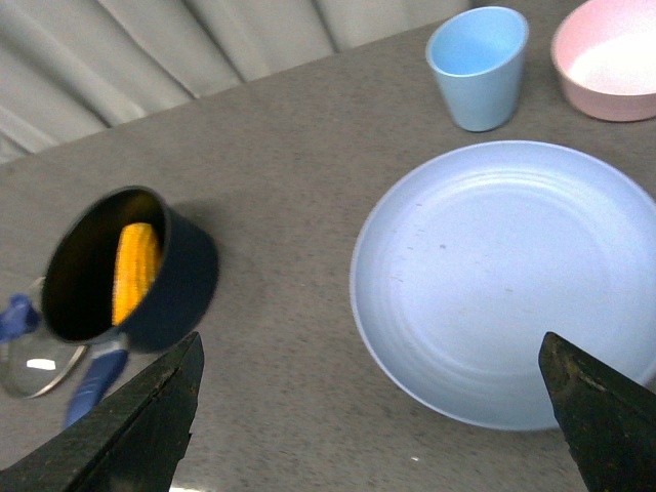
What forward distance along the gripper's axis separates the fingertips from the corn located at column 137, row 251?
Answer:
Roughly 31.7cm.
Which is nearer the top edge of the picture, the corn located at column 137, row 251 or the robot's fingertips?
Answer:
The corn located at column 137, row 251 is nearer the top of the picture than the robot's fingertips.
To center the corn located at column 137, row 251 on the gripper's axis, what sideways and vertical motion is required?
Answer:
The gripper should go 22.3cm left and 15.9cm down.
